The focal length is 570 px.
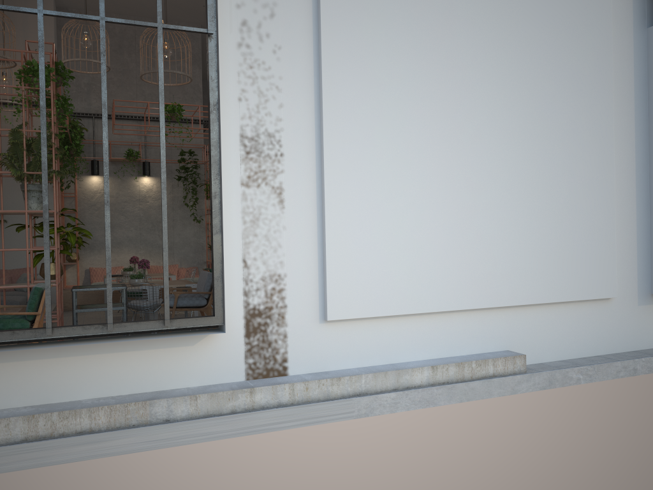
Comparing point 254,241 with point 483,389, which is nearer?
point 254,241

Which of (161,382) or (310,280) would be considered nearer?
(161,382)

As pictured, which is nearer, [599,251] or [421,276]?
[421,276]

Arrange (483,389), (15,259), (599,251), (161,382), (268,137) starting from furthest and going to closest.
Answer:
(15,259) > (599,251) > (483,389) > (268,137) > (161,382)

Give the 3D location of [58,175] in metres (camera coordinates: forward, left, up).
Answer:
(6.86, 3.24, 0.84)

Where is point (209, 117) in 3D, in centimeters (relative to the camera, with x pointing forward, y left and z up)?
(492, 102, 111)

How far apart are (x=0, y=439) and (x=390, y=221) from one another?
392cm

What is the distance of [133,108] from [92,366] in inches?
430

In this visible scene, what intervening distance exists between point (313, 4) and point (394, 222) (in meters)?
2.33

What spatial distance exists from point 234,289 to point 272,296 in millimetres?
376

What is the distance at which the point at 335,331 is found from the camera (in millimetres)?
5710

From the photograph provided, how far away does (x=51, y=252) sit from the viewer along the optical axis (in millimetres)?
6972

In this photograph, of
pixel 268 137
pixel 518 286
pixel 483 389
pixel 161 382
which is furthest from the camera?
pixel 518 286

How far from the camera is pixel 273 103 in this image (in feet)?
17.9

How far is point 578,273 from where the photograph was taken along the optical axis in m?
6.82

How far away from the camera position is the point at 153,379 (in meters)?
5.05

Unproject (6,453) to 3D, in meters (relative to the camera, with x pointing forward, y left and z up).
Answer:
(4.31, 2.44, -1.59)

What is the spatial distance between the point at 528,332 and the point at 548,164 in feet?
6.51

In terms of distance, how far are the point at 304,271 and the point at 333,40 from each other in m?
2.31

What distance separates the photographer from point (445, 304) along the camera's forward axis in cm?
611

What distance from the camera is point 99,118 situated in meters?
14.1

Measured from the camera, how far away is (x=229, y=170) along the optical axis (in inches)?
209

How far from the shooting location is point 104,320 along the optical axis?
11.3 m
